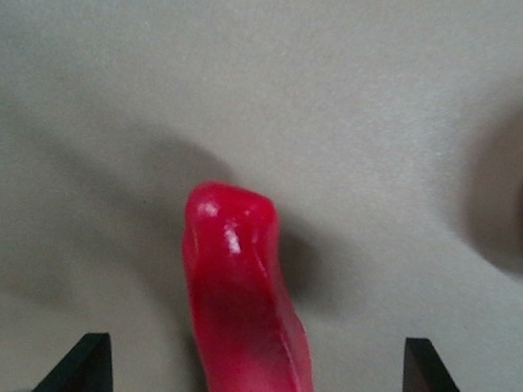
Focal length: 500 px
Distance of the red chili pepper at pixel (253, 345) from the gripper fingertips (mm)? 28 millimeters
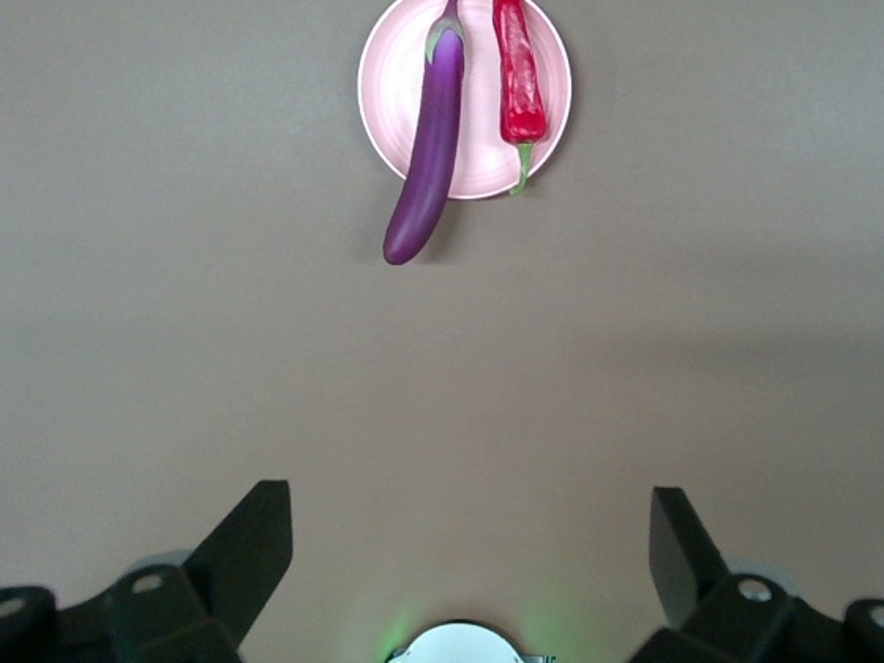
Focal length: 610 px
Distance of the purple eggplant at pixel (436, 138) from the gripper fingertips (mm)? 427 millimeters
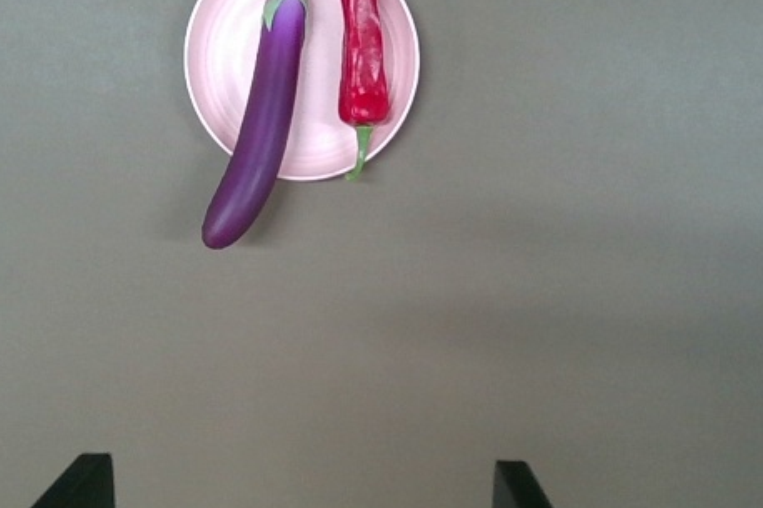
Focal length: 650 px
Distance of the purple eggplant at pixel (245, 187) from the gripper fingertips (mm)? 377 millimeters
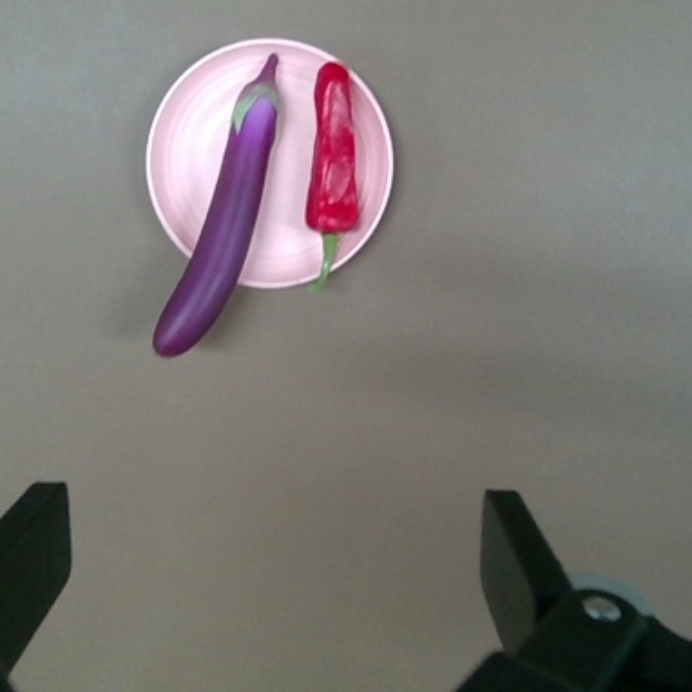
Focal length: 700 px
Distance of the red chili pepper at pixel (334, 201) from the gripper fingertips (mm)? 407 millimeters
